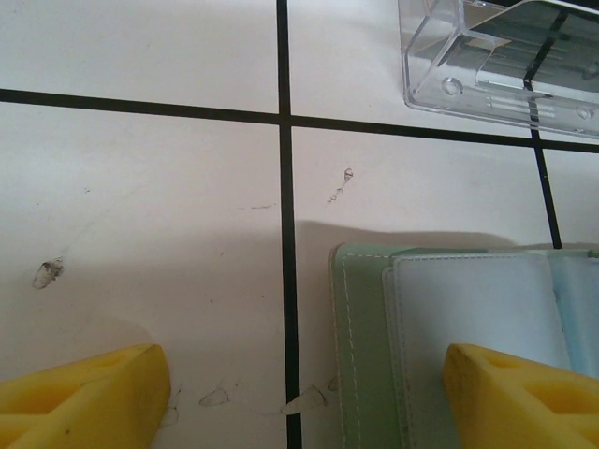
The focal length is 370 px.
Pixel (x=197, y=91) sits 114 mm from the camera.
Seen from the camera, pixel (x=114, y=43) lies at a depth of 112 mm.
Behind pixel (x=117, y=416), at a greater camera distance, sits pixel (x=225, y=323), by 28 mm.
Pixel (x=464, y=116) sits 136 mm from the camera.
